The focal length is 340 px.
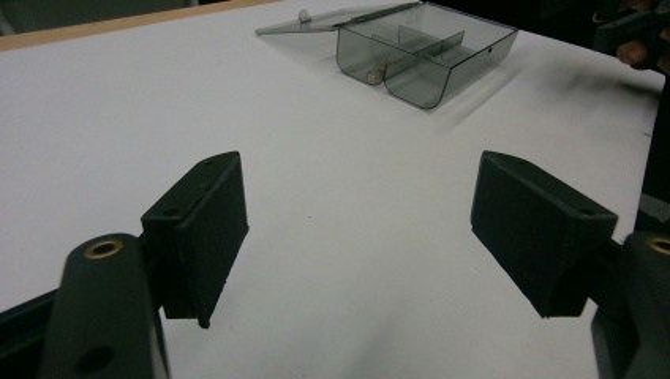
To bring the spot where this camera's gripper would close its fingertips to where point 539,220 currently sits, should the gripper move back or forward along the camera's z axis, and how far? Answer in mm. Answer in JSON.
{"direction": "back", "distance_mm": 27}

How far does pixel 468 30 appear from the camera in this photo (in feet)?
1.40

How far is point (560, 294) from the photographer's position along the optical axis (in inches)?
3.09

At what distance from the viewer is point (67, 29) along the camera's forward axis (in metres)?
0.39

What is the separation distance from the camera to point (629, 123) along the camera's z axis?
1.123 ft

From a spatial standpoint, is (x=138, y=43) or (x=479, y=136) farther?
(x=138, y=43)

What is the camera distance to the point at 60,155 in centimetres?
22.8

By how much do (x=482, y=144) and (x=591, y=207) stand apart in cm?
22.7

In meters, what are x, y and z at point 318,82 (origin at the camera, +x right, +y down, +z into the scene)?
(-0.017, -0.107, 0.342)

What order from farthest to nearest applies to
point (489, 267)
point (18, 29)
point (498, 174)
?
point (18, 29)
point (489, 267)
point (498, 174)

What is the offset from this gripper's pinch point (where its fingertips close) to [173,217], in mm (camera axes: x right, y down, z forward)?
(-39, 10, -36)

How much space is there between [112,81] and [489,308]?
350 millimetres

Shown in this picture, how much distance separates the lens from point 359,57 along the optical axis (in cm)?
33.6

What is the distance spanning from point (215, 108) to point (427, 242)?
0.21m

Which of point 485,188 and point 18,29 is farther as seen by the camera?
point 18,29

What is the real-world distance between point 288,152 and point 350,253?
0.10 meters

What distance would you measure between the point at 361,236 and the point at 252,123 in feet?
0.45

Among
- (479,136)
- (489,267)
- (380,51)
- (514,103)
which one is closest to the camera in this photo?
(489,267)

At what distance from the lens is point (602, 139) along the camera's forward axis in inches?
12.36

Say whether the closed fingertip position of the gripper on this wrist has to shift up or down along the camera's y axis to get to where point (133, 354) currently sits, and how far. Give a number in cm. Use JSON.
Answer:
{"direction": "down", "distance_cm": 2.8}

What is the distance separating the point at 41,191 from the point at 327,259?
0.578 ft

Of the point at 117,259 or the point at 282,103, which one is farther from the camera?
the point at 282,103

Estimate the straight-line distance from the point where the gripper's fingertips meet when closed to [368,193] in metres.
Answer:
0.12

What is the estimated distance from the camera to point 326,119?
29.3 centimetres

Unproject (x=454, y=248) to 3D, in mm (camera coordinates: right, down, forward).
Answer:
(70, 34, 200)

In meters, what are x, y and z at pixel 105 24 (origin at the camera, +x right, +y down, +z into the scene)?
(-0.276, -0.198, 0.407)

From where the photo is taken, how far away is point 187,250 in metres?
0.07
